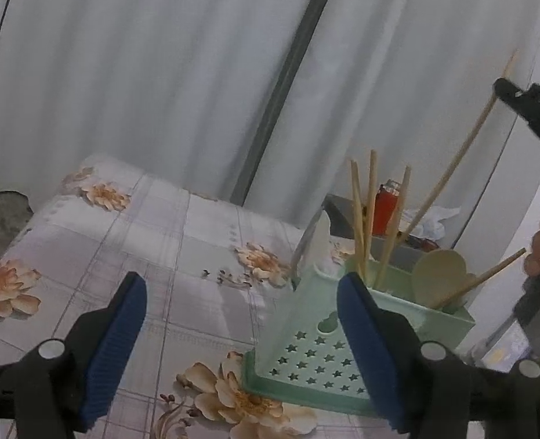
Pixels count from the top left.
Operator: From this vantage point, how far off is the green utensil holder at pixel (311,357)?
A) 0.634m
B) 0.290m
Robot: B)
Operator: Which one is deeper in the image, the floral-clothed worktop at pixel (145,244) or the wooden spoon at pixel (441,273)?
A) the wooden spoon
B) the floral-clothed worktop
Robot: B)
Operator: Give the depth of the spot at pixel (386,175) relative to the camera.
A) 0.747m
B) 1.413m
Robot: B)
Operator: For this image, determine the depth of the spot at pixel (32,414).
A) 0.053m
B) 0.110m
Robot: A)
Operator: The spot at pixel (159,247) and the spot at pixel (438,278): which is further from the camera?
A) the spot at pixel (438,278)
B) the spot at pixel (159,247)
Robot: B)
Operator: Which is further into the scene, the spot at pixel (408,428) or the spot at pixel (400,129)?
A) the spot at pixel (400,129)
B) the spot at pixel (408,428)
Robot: A)
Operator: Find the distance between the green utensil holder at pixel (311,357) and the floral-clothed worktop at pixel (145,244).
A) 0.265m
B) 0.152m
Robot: A)
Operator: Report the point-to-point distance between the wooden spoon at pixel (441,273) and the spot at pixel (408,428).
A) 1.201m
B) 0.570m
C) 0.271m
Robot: C)
